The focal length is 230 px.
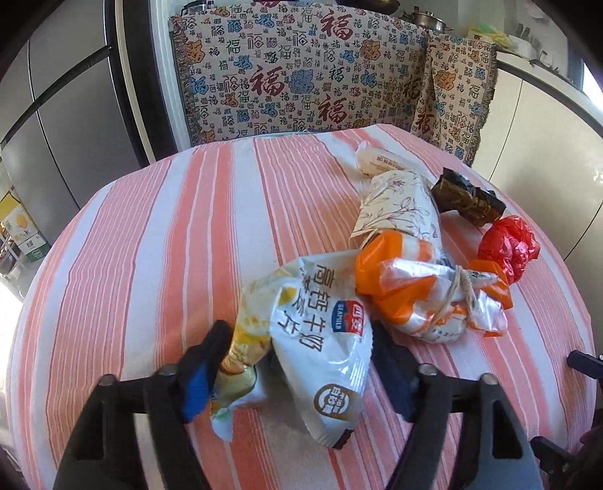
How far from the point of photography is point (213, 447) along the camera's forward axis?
77 millimetres

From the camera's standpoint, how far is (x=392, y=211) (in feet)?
0.41

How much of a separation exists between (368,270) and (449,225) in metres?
0.14

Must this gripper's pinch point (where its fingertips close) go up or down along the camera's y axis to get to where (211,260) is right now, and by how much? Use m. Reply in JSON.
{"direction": "up", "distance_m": 0.035}

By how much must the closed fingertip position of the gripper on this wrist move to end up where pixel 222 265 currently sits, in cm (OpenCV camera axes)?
(-4.7, -3.2, 1.2)

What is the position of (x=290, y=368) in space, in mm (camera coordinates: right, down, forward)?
(-2, 35, 70)

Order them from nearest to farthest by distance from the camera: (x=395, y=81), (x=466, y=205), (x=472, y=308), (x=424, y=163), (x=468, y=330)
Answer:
(x=472, y=308)
(x=468, y=330)
(x=466, y=205)
(x=424, y=163)
(x=395, y=81)

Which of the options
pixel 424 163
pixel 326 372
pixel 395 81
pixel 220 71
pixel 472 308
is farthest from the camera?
pixel 395 81

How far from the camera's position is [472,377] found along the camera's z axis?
93 mm

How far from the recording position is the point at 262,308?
7.8 centimetres

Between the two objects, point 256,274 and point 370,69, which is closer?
point 256,274

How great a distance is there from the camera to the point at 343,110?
0.73m

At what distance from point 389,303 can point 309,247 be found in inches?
2.90

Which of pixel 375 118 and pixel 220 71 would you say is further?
pixel 375 118

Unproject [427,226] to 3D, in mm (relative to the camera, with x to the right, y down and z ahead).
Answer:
(75, -20, 119)

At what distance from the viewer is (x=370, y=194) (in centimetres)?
15.1

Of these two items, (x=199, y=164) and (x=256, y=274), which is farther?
(x=199, y=164)

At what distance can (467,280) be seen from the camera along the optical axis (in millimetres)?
93

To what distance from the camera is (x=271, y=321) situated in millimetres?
74

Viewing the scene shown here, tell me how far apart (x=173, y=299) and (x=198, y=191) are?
0.11 m

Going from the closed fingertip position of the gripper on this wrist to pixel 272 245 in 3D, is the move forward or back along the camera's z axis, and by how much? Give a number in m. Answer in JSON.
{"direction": "forward", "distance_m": 0.023}

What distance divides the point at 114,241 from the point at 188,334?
12.5 cm

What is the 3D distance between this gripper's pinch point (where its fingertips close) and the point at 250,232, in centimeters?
7.0

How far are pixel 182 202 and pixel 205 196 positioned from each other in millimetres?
22

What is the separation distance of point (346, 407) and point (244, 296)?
0.181 feet

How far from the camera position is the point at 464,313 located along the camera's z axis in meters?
0.09

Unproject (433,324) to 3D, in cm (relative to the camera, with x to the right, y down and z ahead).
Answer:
(6.4, 3.0, 9.2)
